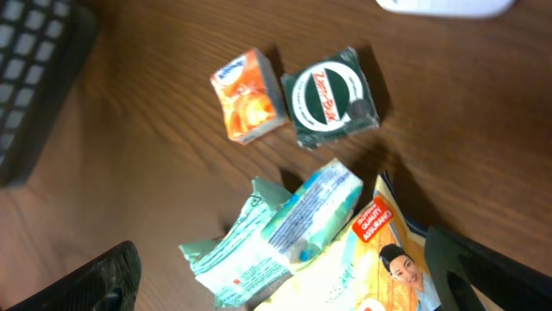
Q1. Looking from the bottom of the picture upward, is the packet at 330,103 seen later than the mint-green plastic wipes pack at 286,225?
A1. Yes

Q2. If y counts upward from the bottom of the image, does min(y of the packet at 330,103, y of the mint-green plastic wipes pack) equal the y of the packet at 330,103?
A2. No

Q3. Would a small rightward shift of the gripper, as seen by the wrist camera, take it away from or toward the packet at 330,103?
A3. Toward

